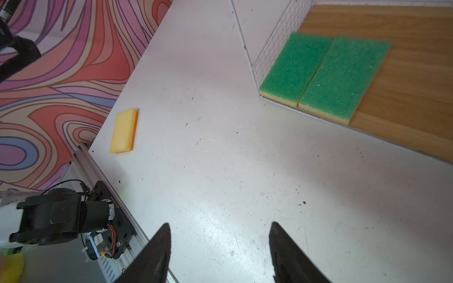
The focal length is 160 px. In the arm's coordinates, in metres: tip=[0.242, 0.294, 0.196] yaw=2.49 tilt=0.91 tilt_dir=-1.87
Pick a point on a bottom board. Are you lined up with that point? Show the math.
Bottom board: at (404, 110)
Where the gripper would land if lowered straight down: (266, 217)
Offset right in the picture ≈ 0.190 m
Offset up in the picture ≈ 0.124 m
Picture right, in the arm's axes = (cos(yaw), sin(yaw)) = (cos(2.49), sin(2.49)) = (-0.795, 0.606)
Picture up, in the arm's axes = (-sin(yaw), cos(yaw)) = (-0.606, -0.795)
Move = offset right × picture right + offset up × picture up = 0.190 × (-0.795, 0.606) + 0.124 × (-0.606, -0.795) = (-0.226, 0.017) m
Target = tip + move = (0.242, 0.294) + (-0.226, 0.017) = (0.016, 0.311) m
Length of the move = √((-0.226)² + 0.017²) = 0.227 m
Lined up (within 0.02 m)? 0.227 ≥ 0.02, so no
